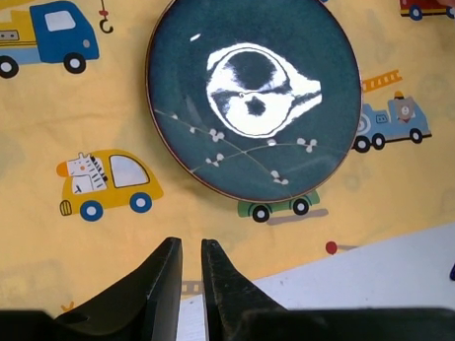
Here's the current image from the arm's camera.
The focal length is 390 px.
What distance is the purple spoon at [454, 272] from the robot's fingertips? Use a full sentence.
Distance from the claw tips to the purple spoon at [454, 272] is estimated at 0.425m.
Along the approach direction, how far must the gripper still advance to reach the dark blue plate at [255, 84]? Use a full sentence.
Ignoring sideways offset, the dark blue plate at [255, 84] is ahead of the fingertips along the tool axis by 0.238m.
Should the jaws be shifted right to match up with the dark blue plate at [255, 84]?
yes
